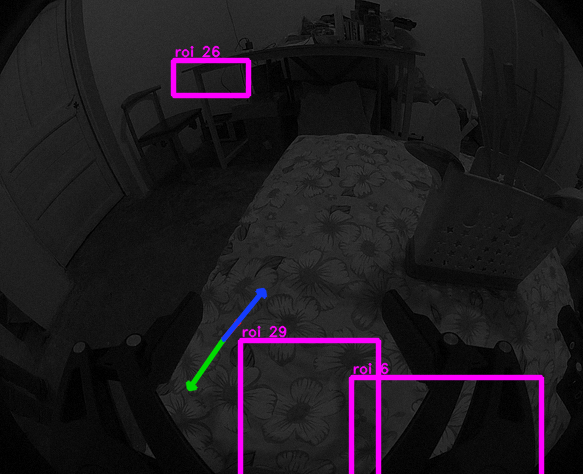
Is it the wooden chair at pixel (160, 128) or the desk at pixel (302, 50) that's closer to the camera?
the desk
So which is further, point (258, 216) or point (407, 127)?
point (407, 127)
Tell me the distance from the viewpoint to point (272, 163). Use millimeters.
1395 mm
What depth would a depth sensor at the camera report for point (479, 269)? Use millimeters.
183 mm
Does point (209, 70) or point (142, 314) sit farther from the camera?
point (209, 70)
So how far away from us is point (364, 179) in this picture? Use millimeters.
318 mm
